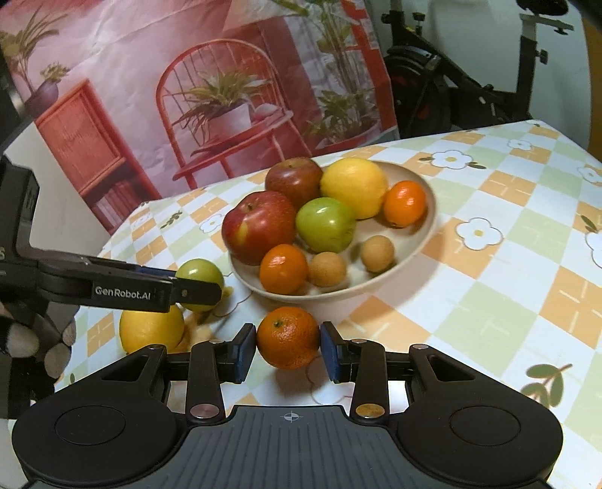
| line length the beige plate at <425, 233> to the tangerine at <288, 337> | 5.1 inches. |
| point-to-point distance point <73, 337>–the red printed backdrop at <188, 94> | 30.7 inches. |
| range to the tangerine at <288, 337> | 5.1 inches. |
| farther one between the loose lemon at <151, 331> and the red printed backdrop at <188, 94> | The red printed backdrop. |
